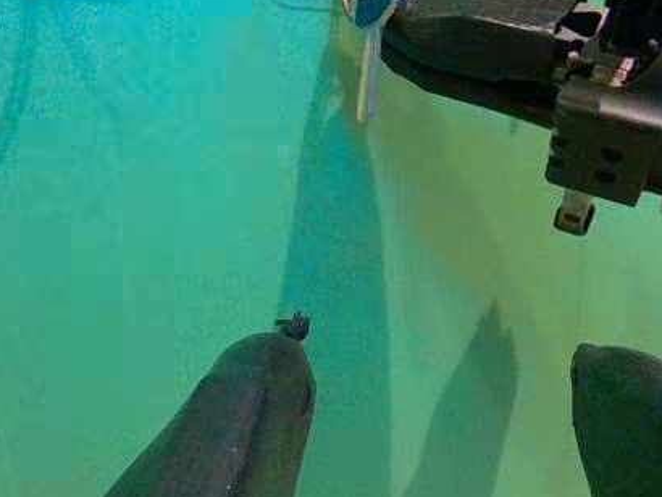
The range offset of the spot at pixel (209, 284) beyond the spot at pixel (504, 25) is 3 cm.
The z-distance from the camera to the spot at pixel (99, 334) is 20 cm.
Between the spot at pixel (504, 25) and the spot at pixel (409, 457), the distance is 18 cm.
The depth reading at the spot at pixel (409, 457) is 27 cm.
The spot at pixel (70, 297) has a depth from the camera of 19 cm.
